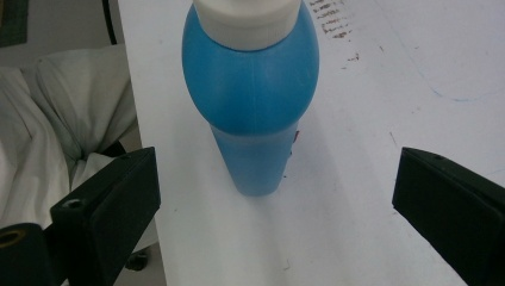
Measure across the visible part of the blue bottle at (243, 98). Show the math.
Real size ~ 4.4 cm
Edges: (192, 98), (311, 98)
Size in the image = 311 - 192 = 119 px
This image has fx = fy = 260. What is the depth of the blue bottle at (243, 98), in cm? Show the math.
Depth = focal length * real size / size in the image = 260 * 4.4 / 119 = 9.6 cm
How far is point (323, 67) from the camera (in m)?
0.283
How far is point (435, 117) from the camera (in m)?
0.260
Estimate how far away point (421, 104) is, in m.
0.265
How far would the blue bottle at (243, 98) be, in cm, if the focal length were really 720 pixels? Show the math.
Depth = focal length * real size / size in the image = 720 * 4.4 / 119 = 26.6 cm
